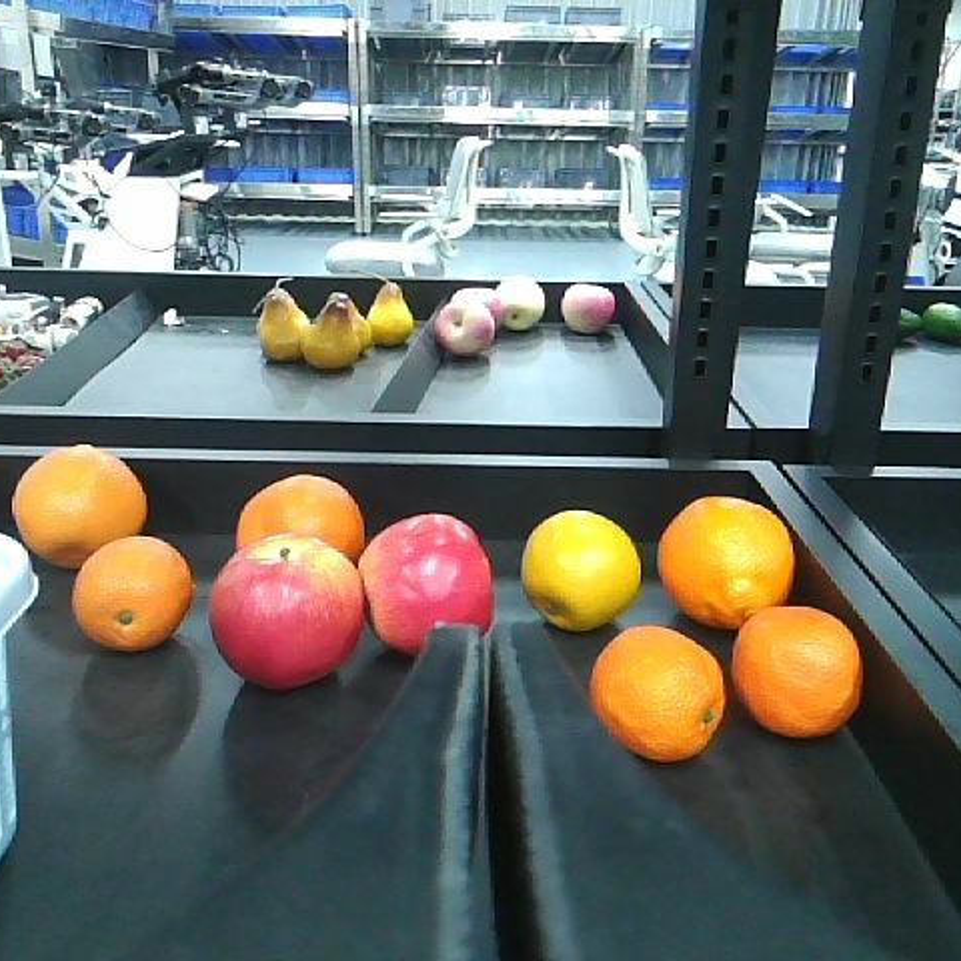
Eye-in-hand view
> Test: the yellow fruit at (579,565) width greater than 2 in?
Yes
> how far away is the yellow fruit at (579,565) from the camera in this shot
That's 671 mm.
